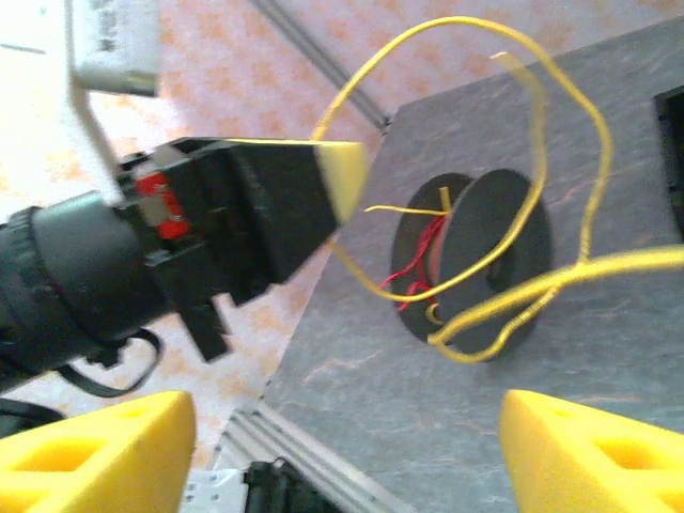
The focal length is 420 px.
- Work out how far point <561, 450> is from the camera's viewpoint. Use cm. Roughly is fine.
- That's 7 centimeters.
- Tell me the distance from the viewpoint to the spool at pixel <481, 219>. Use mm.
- Roughly 398 millimeters.
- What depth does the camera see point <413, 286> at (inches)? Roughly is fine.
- Roughly 17 inches.
